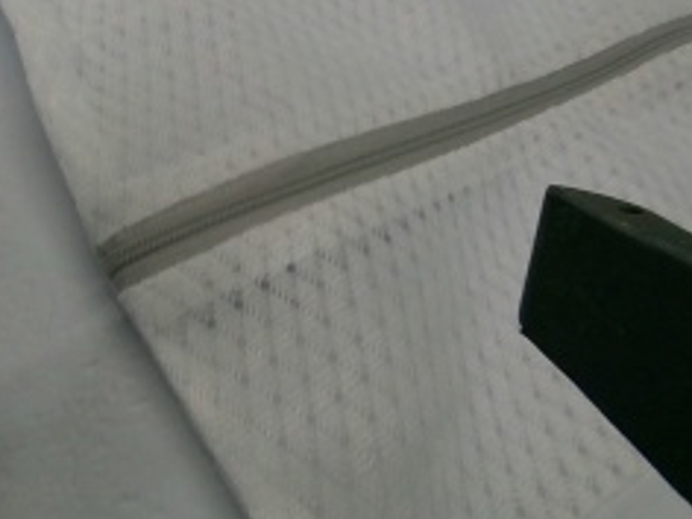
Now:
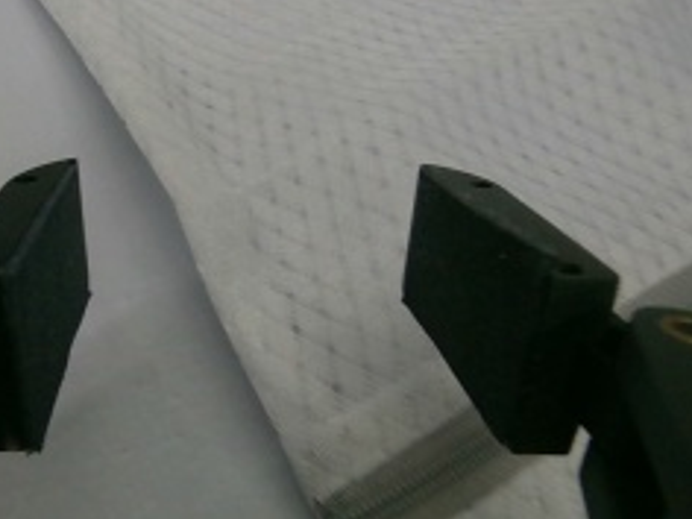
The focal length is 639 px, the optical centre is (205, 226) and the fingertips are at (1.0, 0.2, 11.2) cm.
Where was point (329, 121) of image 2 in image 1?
out of view
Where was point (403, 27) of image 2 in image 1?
out of view
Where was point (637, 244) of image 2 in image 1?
[377, 100]
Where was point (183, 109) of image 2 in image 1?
out of view
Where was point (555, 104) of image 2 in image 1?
[340, 1]
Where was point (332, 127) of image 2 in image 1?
out of view
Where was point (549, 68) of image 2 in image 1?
out of view
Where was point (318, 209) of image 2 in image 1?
[136, 53]
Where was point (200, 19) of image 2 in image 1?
out of view
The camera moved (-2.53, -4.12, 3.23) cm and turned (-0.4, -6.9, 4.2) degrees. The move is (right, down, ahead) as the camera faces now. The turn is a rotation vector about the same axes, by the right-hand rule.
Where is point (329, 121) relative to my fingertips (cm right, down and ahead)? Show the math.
In image 1: out of view, so can't triangulate
Depth ≈ 15.1 cm
Right of the camera = (x − centre x) × depth / focal length = (329 − 205) × 15.1 / 639 = 2.9 cm
Down from the camera = (y − centre y) × depth / focal length = (121 − 226) × 15.1 / 639 = -2.5 cm
From the fingertips = (right, down, depth) − fingertips = (2.9, -2.5, 15.1) − (1.0, 0.2, 11.2) = (1.9, -2.7, 3.9) cm
Would the fingertips close on that exact spot? no
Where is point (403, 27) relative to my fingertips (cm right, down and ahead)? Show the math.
In image 1: out of view, so can't triangulate
Depth ≈ 17.2 cm
Right of the camera = (x − centre x) × depth / focal length = (403 − 205) × 17.2 / 639 = 5.3 cm
Down from the camera = (y − centre y) × depth / focal length = (27 − 226) × 17.2 / 639 = -5.4 cm
From the fingertips = (right, down, depth) − fingertips = (5.3, -5.4, 17.2) − (1.0, 0.2, 11.2) = (4.3, -5.6, 6.0) cm
Would the fingertips close on that exact spot? no
